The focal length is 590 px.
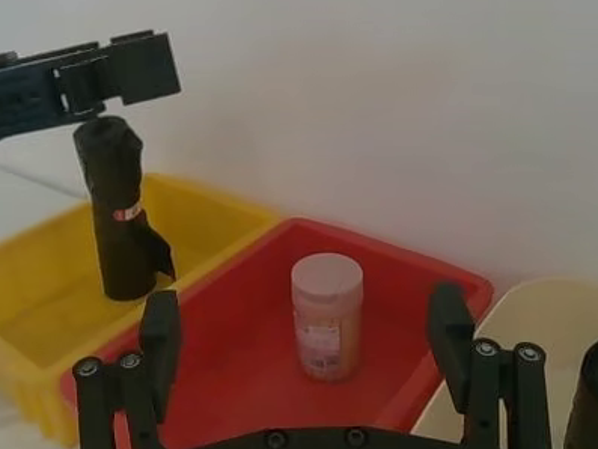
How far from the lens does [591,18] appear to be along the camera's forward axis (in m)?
0.340

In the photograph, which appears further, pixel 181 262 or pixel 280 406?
pixel 181 262

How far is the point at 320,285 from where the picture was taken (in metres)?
0.403

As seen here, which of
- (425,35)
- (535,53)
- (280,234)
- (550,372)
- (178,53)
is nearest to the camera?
(535,53)

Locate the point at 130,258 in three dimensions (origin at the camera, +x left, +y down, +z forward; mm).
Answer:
(143, 28, 500)

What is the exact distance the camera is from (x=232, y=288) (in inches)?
17.77

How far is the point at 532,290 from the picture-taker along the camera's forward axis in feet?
1.347

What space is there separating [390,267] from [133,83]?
27.8cm

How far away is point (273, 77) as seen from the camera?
483mm

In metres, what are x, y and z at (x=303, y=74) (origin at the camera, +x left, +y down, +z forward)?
(-0.003, -0.120, 0.466)

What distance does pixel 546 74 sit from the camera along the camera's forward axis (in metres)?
0.369

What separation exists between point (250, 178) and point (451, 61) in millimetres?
222

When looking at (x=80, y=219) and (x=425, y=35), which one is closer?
(x=425, y=35)

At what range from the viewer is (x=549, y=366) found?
1.431 feet

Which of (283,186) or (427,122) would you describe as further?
(283,186)

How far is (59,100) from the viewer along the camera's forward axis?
228mm

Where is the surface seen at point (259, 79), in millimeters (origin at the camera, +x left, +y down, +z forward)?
(33, -123, 492)

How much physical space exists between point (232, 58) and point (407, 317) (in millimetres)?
257

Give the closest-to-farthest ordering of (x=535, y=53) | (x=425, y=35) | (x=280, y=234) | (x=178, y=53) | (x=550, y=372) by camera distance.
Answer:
(x=535, y=53) → (x=425, y=35) → (x=550, y=372) → (x=280, y=234) → (x=178, y=53)

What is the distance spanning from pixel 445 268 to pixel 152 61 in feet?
0.927

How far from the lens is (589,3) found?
337 millimetres

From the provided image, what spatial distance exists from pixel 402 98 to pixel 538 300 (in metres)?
0.169

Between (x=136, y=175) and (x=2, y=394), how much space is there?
0.616 ft
